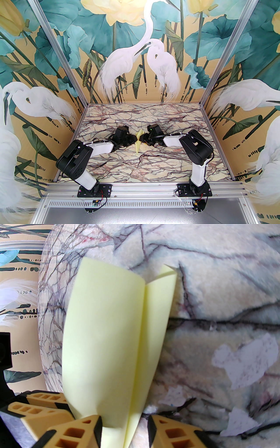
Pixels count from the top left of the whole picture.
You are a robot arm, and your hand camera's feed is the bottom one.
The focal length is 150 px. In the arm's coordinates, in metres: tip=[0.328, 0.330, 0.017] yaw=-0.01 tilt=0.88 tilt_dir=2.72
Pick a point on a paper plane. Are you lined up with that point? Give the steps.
Paper plane: at (109, 333)
Going straight down, the gripper lands at: (140, 404)
Gap right in the picture ≈ -0.003 m
Gap up in the picture ≈ 0.053 m
Picture right, in the arm's axes = (cos(yaw), sin(yaw)) = (cos(-0.01), sin(-0.01)) = (1.000, -0.010)
Picture up, in the arm's axes = (-sin(yaw), cos(yaw)) = (0.010, 1.000)
Move = gap right × picture right + gap up × picture up = -0.003 × (1.000, -0.010) + 0.053 × (0.010, 1.000) = (-0.002, 0.053) m
Goal = tip + move = (0.328, 0.330) + (-0.002, 0.053) = (0.326, 0.383) m
Length of the move = √((-0.002)² + 0.053²) = 0.053 m
Lined up (within 0.02 m)? 0.053 ≥ 0.02, so no
